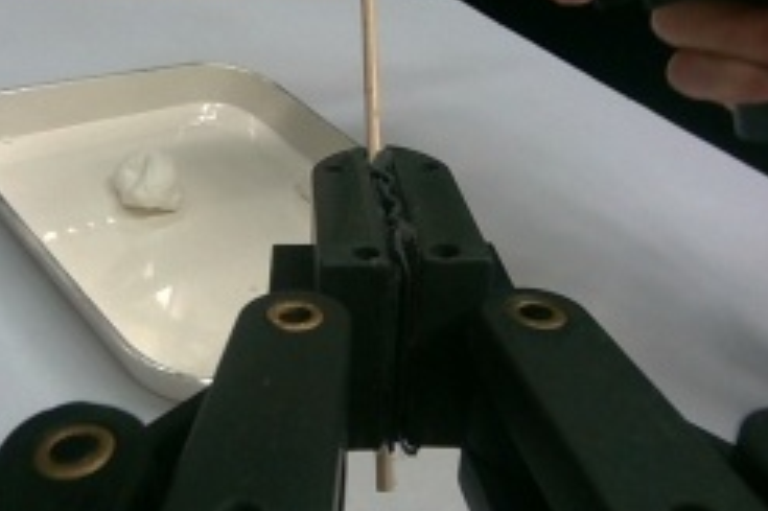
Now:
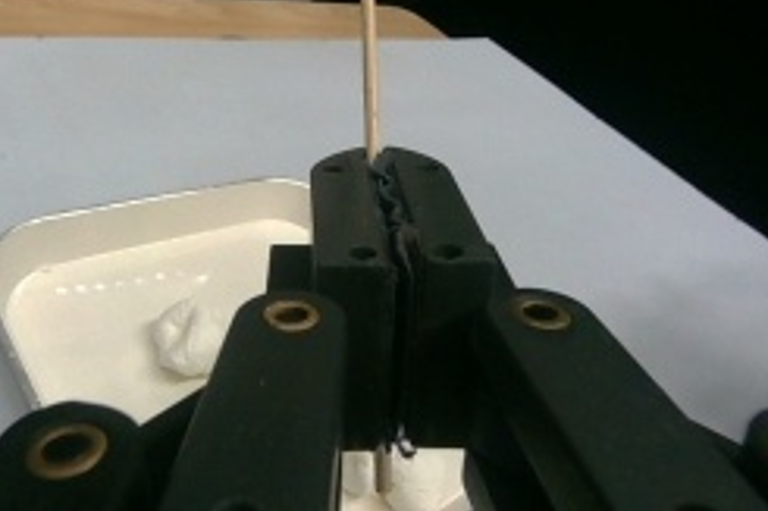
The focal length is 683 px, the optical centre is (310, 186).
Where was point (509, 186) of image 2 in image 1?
[423, 76]
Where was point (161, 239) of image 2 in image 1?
[110, 117]
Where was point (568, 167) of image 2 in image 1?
[476, 61]
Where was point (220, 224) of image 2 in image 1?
[163, 104]
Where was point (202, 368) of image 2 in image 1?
[161, 199]
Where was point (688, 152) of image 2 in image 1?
[588, 64]
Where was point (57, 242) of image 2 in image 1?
[17, 115]
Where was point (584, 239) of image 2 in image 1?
[493, 114]
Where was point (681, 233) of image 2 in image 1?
[579, 109]
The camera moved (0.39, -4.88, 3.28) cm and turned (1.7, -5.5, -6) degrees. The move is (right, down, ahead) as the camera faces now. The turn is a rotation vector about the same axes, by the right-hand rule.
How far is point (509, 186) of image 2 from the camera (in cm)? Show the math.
Same point in image 1: (423, 76)
Lens distortion: small
Without the rotation = (423, 76) rotated by (-1.7, 5.5, 6) degrees = (501, 111)
Shift in y = 111 - 186 = -75 px
Pixels from centre = 111 - 186 = -75 px
Depth = (focal length * move down - pixels from centre * move ahead) / shift = (683 * (-4.88) - (-75) * 3.28) / (-75) = (-3333.04 - (-246)) / (-75) = -3087.04 / (-75) = 41.2 cm
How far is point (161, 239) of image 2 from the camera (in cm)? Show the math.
Same point in image 1: (110, 117)
Lens distortion: small
Without the rotation = (110, 117) rotated by (-1.7, 5.5, 6) degrees = (187, 122)
Shift in y = 122 - 239 = -117 px
Pixels from centre = 122 - 186 = -64 px
Depth = (focal length * move down - pixels from centre * move ahead) / shift = (683 * (-4.88) - (-64) * 3.28) / (-117) = (-3333.04 - (-209.92)) / (-117) = -3123.12 / (-117) = 26.7 cm
